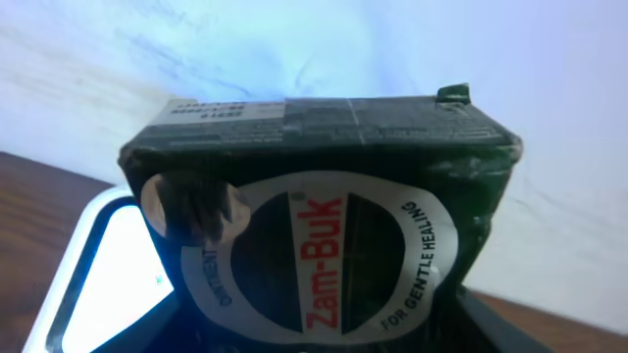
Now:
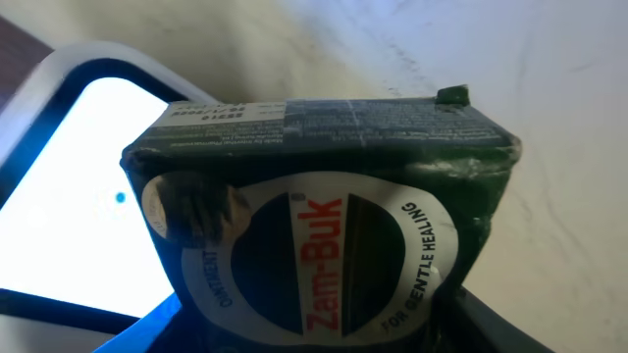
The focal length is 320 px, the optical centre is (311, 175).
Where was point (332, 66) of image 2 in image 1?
hidden
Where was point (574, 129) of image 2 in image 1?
[519, 134]
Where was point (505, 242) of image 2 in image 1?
[536, 241]
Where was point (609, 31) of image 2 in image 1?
[485, 63]
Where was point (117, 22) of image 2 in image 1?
hidden
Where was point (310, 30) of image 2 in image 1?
hidden
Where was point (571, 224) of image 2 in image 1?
[591, 210]
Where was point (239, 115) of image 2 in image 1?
on the gripper
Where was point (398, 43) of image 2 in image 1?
hidden
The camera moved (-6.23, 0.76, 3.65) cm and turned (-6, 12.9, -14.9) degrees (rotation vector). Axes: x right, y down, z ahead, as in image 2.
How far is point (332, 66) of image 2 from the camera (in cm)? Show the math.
In image 1: hidden, so can't triangulate
Depth by eye ≈ 16.5 cm
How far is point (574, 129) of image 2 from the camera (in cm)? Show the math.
In image 1: (519, 134)
Lens distortion: small
With the camera's turn undone = (519, 134) rotated by (6, -12.9, 14.9) degrees = (437, 147)
Shift in x = 437 − 574 = -137 px
Pixels from centre = 437 − 311 = 126 px
Depth = (focal length × move right − pixels from centre × move ahead) / shift = (320 × (-6.23) − 126 × 3.65) / (-137) = (-1993.6 − 459.9) / (-137) = -2453.5 / (-137) = 17.9 cm
